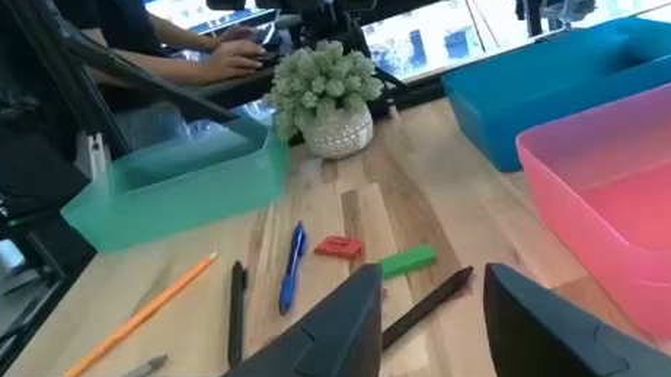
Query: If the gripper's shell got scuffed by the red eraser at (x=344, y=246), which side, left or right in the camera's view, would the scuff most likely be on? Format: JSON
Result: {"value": "left"}
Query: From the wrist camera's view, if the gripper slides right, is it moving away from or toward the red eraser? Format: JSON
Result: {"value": "away from"}
